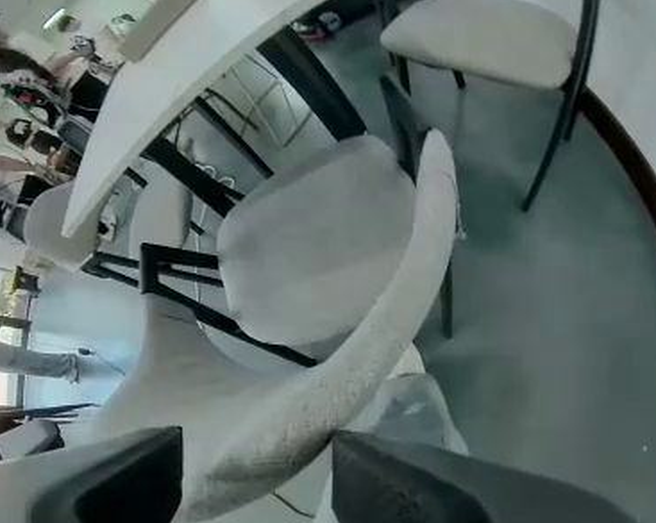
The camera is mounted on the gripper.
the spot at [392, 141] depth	102.9 cm
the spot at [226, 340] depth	103.1 cm
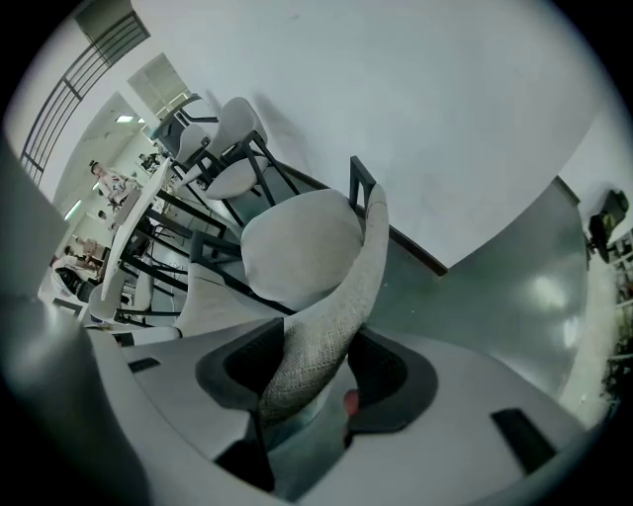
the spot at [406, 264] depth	74.8 cm
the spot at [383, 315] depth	68.6 cm
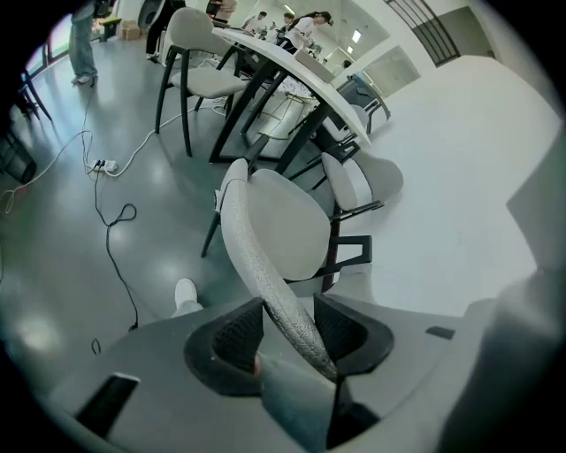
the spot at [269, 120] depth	126.1 cm
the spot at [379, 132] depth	139.7 cm
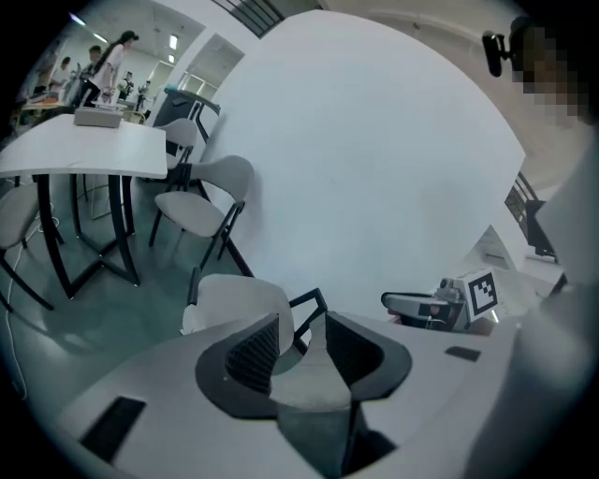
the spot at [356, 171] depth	70.0 cm
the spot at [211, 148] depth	142.0 cm
